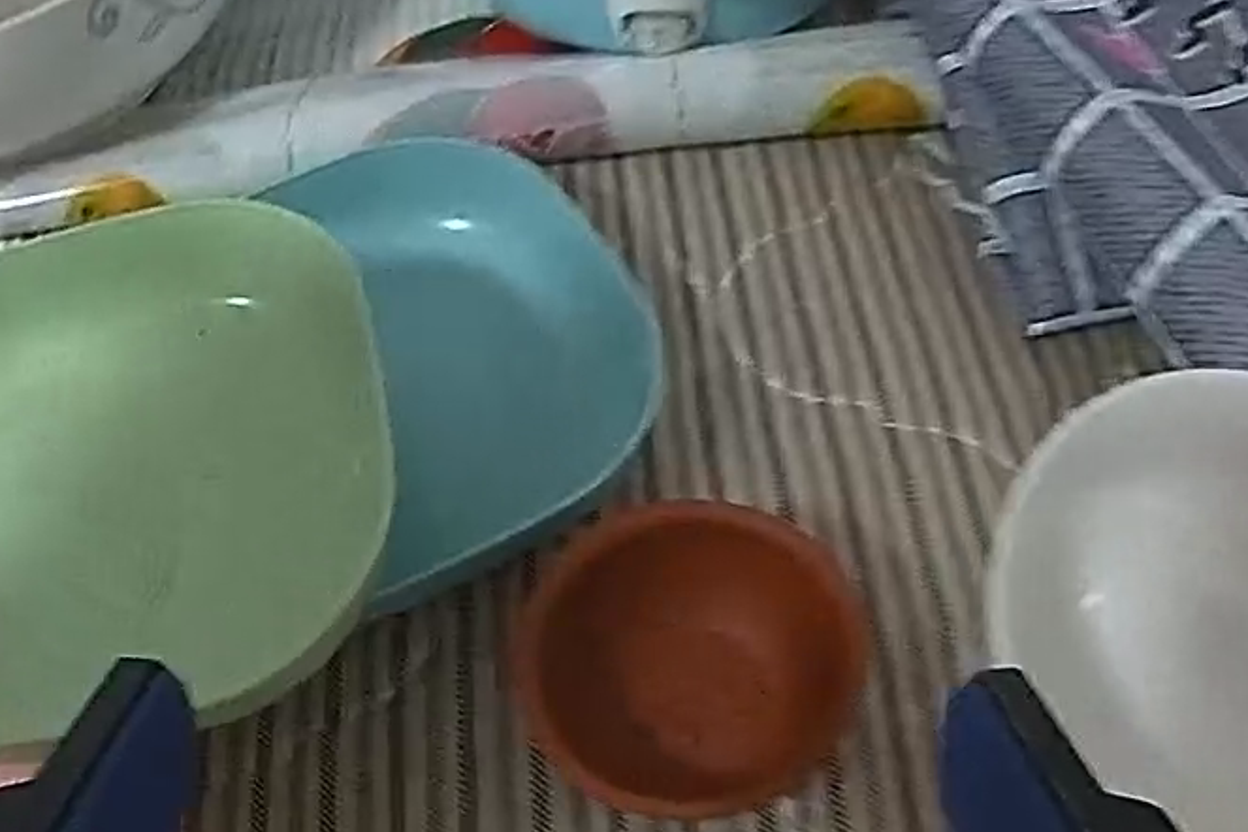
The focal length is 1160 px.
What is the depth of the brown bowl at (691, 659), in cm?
23.8
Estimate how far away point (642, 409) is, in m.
0.27
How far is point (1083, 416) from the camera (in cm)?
22.1
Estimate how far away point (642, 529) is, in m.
0.25
